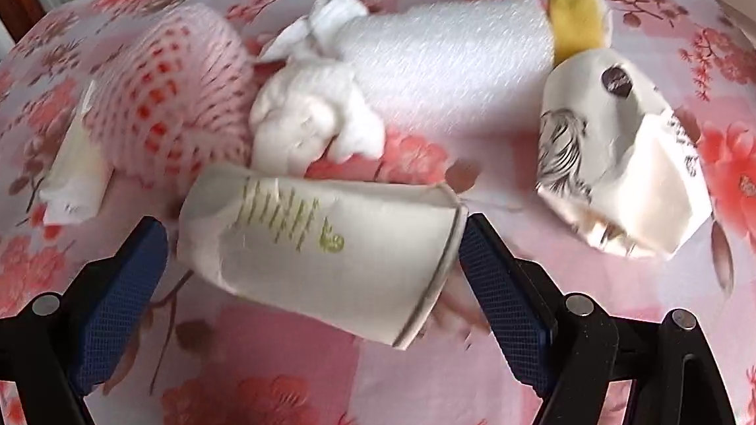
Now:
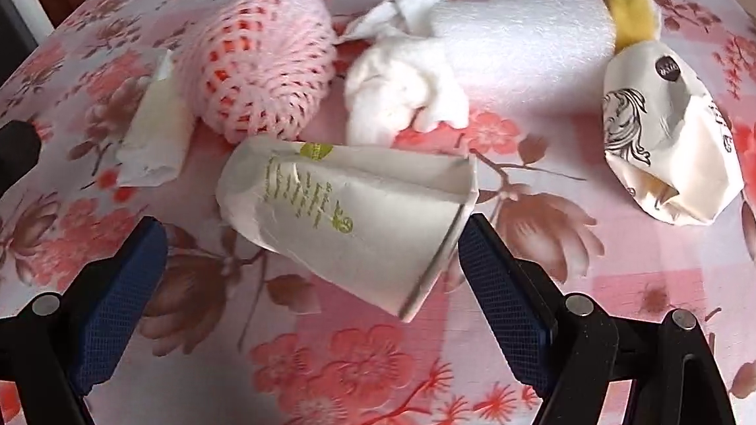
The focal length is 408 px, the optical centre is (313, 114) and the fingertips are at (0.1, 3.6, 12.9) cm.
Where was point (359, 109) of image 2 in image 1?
[262, 142]
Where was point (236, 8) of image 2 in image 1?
[149, 37]
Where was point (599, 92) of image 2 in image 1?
[537, 110]
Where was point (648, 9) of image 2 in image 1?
[596, 10]
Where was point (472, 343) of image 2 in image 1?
[380, 398]
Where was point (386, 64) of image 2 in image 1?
[285, 94]
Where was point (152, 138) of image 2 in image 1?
[71, 176]
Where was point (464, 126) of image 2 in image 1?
[379, 155]
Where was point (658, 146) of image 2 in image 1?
[601, 178]
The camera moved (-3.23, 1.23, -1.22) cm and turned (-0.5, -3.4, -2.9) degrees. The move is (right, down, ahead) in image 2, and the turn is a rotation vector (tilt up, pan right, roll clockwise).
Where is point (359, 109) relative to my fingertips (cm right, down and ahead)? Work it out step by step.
Match in image 1: (262, 142)
Lens distortion: small
Corrected for the turn = (262, 142) rotated by (0.5, 3.4, 2.9) degrees = (285, 136)
Shift in x = 285 − 359 = -74 px
Pixels from centre = 285 − 313 = -28 px
Depth = (focal length × move right − pixels from centre × move ahead) / shift = (408 × (-3.23) − (-28) × (-1.22)) / (-74) = (-1317.84 − 34.16) / (-74) = -1352 / (-74) = 18.3 cm
Right of the camera = (x − centre x) × depth / focal length = (359 − 313) × 18.3 / 408 = 2.1 cm
Down from the camera = (y − centre y) × depth / focal length = (109 − 114) × 18.3 / 408 = -0.2 cm
From the fingertips = (right, down, depth) − fingertips = (2.1, -0.2, 18.3) − (0.1, 3.6, 12.9) = (2.0, -3.8, 5.4) cm
Between the fingers? no
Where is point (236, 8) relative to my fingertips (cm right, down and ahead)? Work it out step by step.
Match in image 1: (149, 37)
Lens distortion: too large to triangulate
Depth ≈ 19.2 cm
Right of the camera ≈ -3.8 cm
Down from the camera ≈ -5.2 cm
From the fingertips = (right, down, depth) − fingertips = (-3.8, -5.2, 19.2) − (0.1, 3.6, 12.9) = (-3.9, -8.8, 6.3) cm
Between the fingers? no
